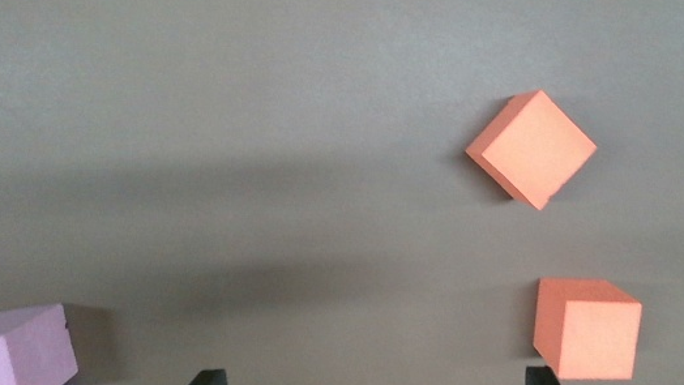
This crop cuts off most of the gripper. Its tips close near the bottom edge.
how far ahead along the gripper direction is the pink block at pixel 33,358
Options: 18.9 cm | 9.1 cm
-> 18.9 cm
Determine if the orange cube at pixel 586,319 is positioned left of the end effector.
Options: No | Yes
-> No
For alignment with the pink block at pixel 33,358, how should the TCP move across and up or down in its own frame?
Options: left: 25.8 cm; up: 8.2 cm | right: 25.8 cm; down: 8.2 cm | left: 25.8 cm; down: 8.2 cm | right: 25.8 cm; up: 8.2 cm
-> left: 25.8 cm; down: 8.2 cm
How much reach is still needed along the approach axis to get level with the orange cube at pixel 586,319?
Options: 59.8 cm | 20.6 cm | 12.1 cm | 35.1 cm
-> 20.6 cm
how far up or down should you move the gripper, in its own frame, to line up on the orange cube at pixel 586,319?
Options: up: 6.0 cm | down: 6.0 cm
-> down: 6.0 cm
